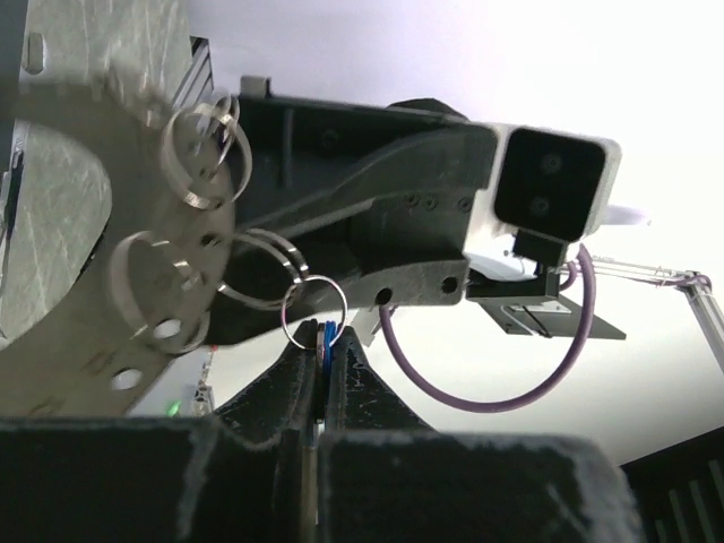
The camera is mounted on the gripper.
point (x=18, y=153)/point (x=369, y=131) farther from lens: Point (x=18, y=153).
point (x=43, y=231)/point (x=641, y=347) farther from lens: Point (x=641, y=347).
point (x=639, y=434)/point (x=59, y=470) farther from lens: Point (x=639, y=434).
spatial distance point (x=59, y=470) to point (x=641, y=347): 73.7in.
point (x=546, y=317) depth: 32.8in.
